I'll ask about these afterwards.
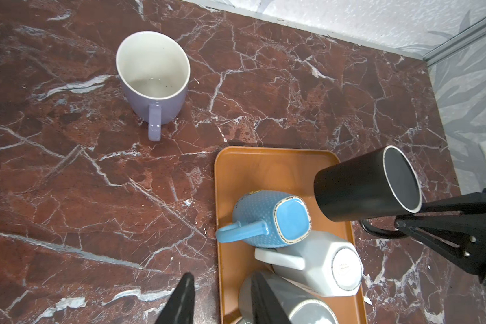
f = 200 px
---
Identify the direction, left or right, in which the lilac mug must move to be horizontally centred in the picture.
Right.
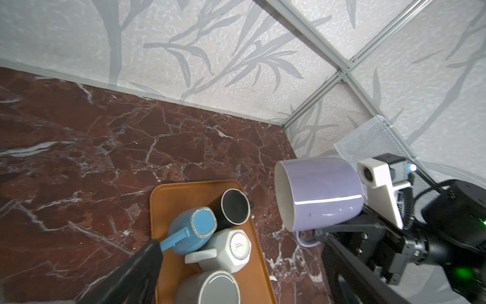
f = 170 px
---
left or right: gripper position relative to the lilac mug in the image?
Left.
